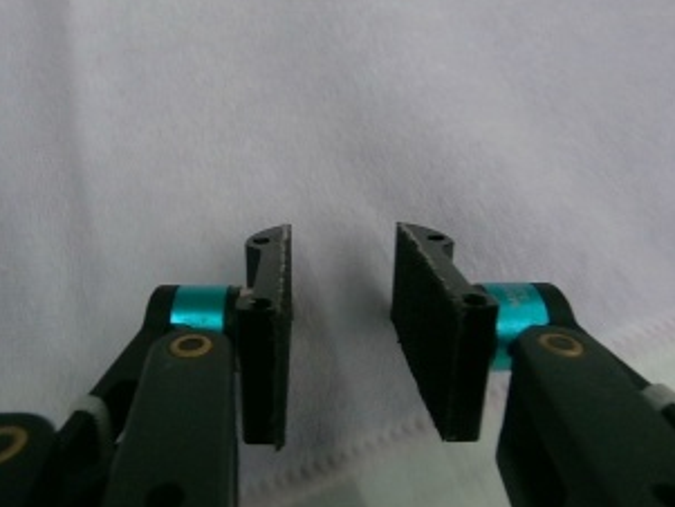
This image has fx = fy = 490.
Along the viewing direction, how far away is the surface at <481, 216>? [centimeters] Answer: 17.5 centimeters, roughly.
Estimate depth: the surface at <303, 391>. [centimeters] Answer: 14.4 centimeters, roughly.
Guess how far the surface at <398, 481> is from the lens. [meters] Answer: I'd say 0.145 meters.
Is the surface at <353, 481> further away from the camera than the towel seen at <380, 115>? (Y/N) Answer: N
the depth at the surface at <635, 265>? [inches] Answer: I'd say 7.0 inches.
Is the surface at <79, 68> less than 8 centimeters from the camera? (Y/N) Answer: N
